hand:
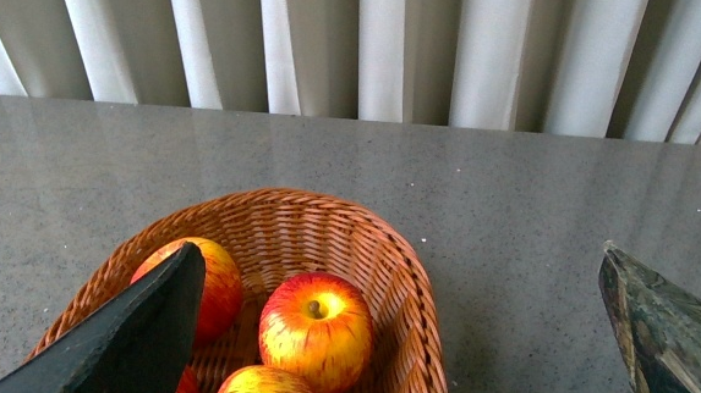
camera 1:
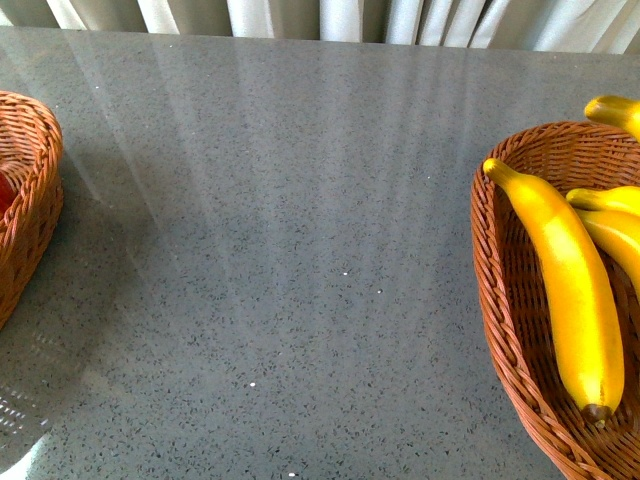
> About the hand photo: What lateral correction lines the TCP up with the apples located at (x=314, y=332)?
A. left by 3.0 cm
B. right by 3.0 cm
A.
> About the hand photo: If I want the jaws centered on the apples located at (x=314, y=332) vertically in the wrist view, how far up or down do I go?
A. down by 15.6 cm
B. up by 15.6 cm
A.
